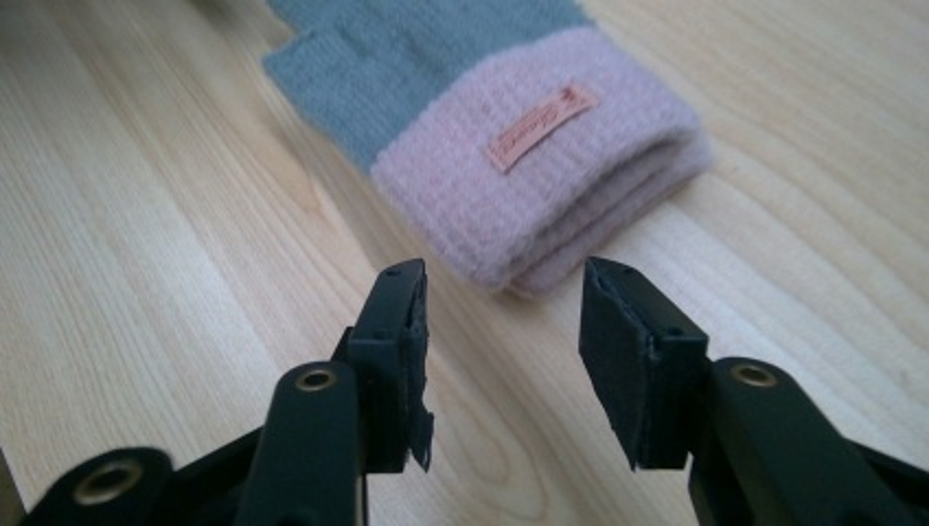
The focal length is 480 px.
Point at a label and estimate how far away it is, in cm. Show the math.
Location: (572, 101)
Edge pixels: (491, 161), (583, 91)
Size in the image = √((583 - 491)² + (161 - 91)²) = 116 px
Physical size ≈ 3.1 cm
Distance = focal length · physical size / size in the image = 480 · 3.1 / 116 = 12.8 cm
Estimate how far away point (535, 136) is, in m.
0.124
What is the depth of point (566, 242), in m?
0.136
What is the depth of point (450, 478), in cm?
13.3
